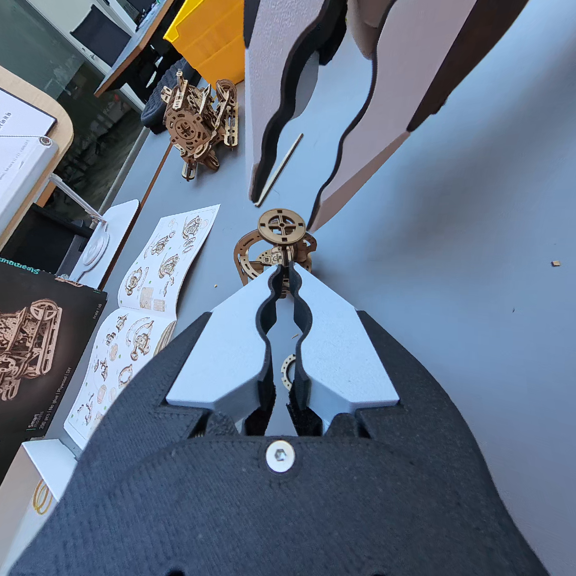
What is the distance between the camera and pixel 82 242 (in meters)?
1.116

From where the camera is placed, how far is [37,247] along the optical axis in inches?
39.01

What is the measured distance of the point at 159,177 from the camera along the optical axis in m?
0.454

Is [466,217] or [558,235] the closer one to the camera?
[558,235]

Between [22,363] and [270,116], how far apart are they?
404 millimetres

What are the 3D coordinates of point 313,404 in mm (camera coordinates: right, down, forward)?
(8, 35, 73)

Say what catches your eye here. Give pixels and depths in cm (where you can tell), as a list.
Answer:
- thin wooden stick [280, 168]
- small wooden sub-assembly [282, 224]: 15.0 cm
- yellow bin [212, 40]: 36.5 cm
- larger built wooden model [193, 124]: 30.5 cm
- grey table [436, 280]: 14.4 cm

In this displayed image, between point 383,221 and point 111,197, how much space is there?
4.389 metres

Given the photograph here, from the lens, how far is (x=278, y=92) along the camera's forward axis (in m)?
0.106

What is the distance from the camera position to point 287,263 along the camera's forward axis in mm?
146

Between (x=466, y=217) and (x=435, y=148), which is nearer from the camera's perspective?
(x=466, y=217)

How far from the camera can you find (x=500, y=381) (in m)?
0.114

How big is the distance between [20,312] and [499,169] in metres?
0.486

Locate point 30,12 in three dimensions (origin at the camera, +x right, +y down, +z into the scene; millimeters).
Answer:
(-3131, -3350, 2938)

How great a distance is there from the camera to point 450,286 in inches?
5.48

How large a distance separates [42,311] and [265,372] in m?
0.388

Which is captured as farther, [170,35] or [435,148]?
[170,35]

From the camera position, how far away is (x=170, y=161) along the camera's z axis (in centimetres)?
45.6
